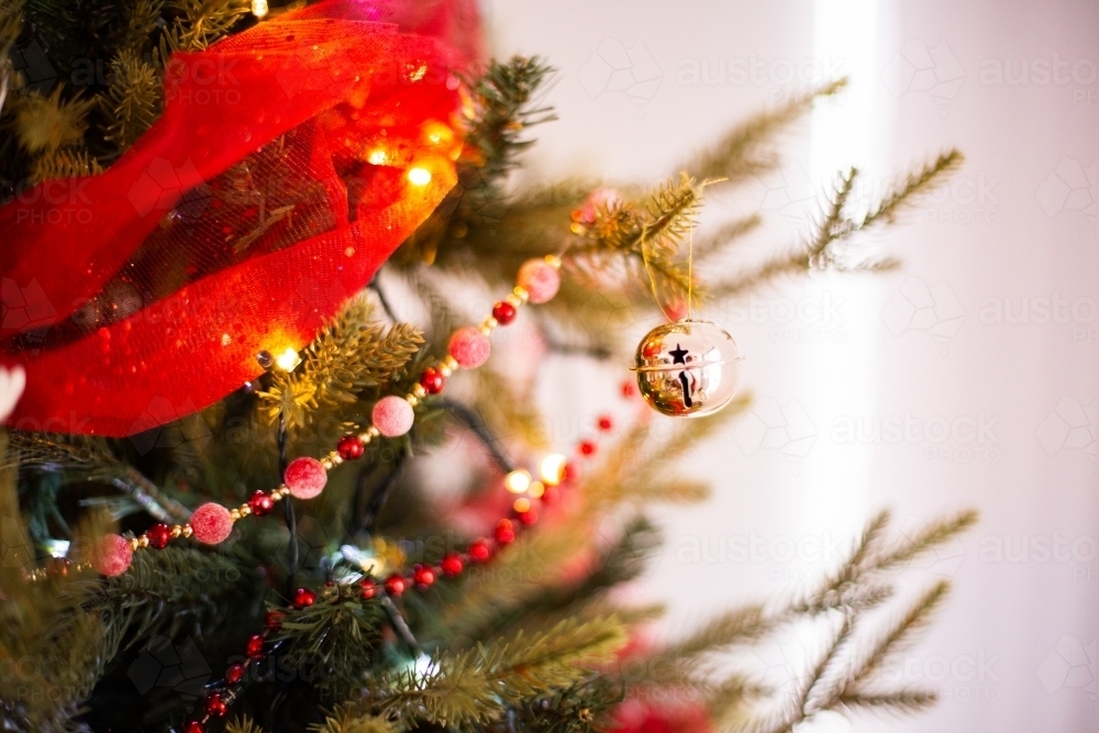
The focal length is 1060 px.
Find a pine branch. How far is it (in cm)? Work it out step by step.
Position in the image: (842, 229)
Edge pixels: (714, 295), (961, 158)
Span in the image = √((961 − 714)² + (295 − 158)²) = 282 px
Real span ≈ 11.3 cm
Distance = focal length × real span ÷ span in the image = 1060 × 11.3 ÷ 282 = 42.5 cm
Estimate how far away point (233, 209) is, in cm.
36.5
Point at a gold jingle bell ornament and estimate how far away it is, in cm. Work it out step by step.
Position in the image: (687, 368)
Edge pixels: (634, 370), (739, 364)
Span in the image = √((739 − 634)² + (370 − 364)²) = 105 px
Real span ≈ 4.1 cm
Distance = focal length × real span ÷ span in the image = 1060 × 4.1 ÷ 105 = 41.4 cm
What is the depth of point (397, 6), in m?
0.397
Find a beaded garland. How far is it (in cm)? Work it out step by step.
Position in the image: (353, 443)
Edge pixels: (106, 575), (557, 285)
Span in the image = √((557 − 106)² + (575 − 285)²) = 536 px
Real span ≈ 19.6 cm
Distance = focal length × real span ÷ span in the image = 1060 × 19.6 ÷ 536 = 38.8 cm
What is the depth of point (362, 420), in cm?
40.1
